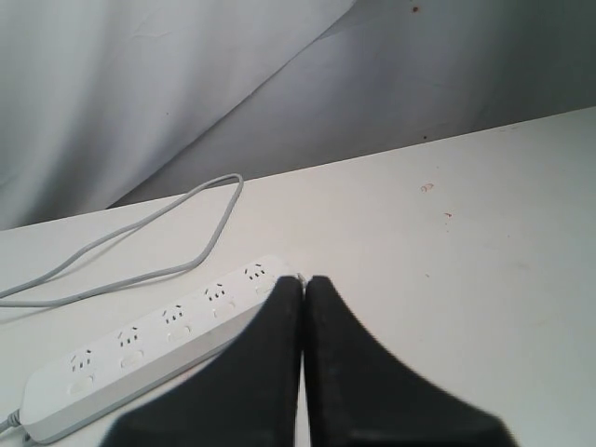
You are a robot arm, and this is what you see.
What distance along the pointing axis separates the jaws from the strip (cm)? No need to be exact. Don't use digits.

twenty-three centimetres

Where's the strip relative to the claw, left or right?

left

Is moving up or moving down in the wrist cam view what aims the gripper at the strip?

down

